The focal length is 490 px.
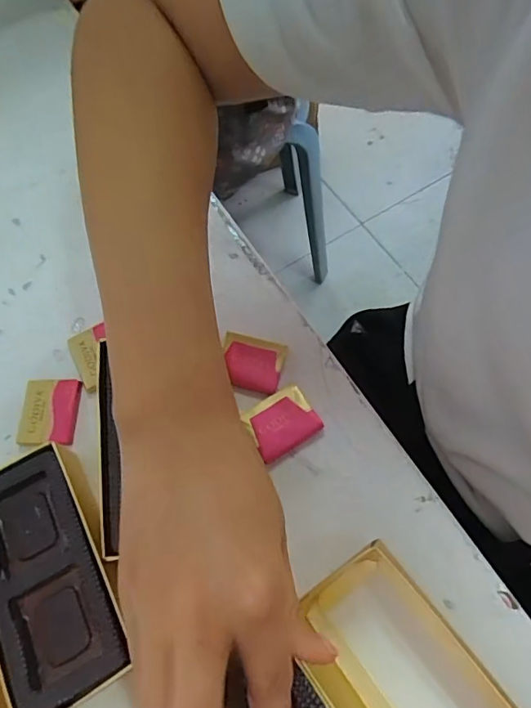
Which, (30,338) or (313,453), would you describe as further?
(30,338)

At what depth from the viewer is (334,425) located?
27.9cm

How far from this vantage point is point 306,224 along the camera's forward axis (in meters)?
1.205

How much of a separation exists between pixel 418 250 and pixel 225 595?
115.7cm

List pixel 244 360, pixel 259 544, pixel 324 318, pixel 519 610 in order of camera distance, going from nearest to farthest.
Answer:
pixel 259 544 < pixel 519 610 < pixel 244 360 < pixel 324 318

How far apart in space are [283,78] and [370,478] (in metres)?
0.202

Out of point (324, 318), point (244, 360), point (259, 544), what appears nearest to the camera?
point (259, 544)

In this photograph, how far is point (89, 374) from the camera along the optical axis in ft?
0.978

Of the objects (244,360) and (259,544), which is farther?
(244,360)

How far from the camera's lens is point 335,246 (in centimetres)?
120.5

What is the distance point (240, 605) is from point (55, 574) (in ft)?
0.398

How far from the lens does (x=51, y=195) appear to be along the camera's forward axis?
1.216ft

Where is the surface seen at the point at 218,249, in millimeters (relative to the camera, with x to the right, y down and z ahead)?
(-32, -71, 333)

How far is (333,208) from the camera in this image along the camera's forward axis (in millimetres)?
1214

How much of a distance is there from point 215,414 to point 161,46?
0.546 ft

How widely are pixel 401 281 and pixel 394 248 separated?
9.7 cm

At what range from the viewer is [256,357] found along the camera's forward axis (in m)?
0.295

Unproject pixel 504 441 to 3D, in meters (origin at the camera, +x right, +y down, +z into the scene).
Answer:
(0.145, 0.053, 0.298)

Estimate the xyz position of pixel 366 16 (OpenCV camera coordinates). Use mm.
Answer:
(38, -128, 187)

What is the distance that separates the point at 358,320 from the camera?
529mm

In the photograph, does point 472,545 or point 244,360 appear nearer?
point 472,545

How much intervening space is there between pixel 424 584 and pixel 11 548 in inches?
8.11

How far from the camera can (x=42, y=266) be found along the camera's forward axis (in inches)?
13.61
